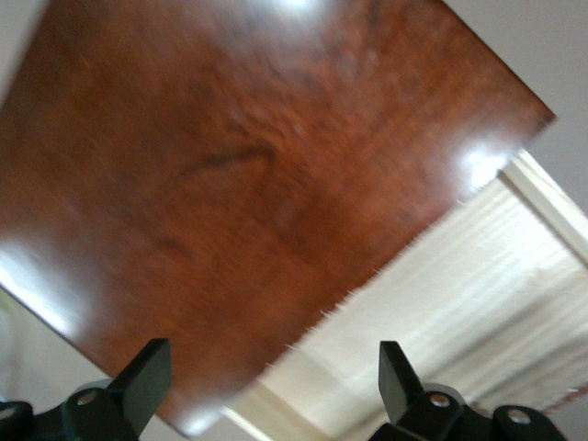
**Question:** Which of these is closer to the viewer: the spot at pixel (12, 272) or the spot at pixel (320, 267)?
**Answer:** the spot at pixel (320, 267)

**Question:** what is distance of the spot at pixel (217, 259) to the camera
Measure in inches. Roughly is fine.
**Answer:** approximately 9 inches

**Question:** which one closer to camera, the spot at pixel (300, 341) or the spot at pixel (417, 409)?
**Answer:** the spot at pixel (417, 409)

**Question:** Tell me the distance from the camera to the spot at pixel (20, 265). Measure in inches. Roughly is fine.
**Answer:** approximately 11 inches

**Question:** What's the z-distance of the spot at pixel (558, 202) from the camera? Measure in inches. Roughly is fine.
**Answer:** approximately 10 inches

